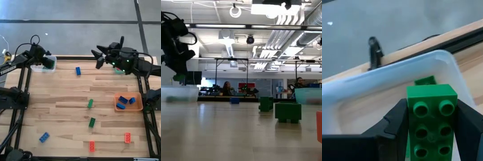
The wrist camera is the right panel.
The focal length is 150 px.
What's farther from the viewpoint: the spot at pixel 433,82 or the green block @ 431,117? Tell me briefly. The spot at pixel 433,82 lies farther out.
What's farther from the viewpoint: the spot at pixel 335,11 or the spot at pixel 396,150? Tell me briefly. The spot at pixel 335,11 lies farther out.
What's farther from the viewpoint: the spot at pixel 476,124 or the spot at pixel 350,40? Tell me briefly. The spot at pixel 350,40 lies farther out.
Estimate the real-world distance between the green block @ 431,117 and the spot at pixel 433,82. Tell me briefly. Just about 14.2 centimetres.
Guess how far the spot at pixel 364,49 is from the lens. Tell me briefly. The camera is 126.0 centimetres from the spot at pixel 364,49.
